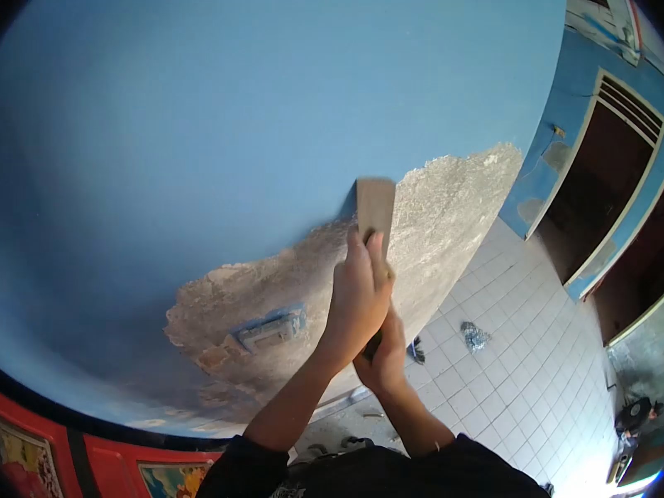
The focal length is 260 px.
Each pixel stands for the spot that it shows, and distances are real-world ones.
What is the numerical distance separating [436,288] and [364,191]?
463mm

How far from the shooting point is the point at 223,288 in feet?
0.836

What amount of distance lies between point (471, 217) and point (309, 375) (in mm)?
379

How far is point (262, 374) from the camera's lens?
0.497 metres

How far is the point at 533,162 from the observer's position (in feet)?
7.331

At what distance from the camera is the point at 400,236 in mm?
345

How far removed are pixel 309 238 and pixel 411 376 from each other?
181.0cm

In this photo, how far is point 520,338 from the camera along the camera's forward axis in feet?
5.966

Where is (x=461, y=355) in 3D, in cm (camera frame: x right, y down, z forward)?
(102.9, 84.2, 171.5)

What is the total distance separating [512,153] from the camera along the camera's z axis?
0.332m

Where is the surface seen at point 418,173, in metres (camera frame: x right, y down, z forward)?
(0.097, -0.085, 0.269)

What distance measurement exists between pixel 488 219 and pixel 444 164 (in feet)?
0.893

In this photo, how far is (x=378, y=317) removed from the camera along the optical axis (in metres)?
0.231

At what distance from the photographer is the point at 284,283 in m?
0.297

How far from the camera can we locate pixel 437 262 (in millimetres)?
485

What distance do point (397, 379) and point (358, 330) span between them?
0.088 m

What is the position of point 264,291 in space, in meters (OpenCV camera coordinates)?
(-0.080, 0.050, 0.294)

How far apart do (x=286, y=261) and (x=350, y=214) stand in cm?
8.4
